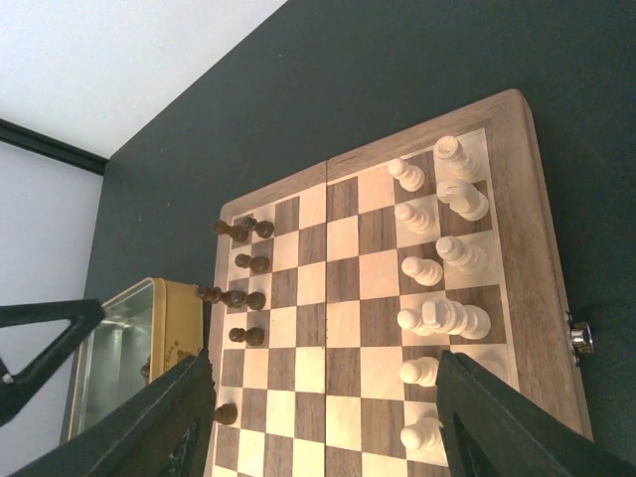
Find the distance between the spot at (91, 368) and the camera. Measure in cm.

48 cm.

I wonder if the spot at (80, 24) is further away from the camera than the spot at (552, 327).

Yes.

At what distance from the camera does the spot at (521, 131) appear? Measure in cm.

22 cm.

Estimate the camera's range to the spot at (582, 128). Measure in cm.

22 cm.

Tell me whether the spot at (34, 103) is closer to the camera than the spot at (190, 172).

No.

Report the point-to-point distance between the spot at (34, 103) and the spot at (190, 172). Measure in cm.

37 cm.

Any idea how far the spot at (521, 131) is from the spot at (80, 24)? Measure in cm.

58 cm.

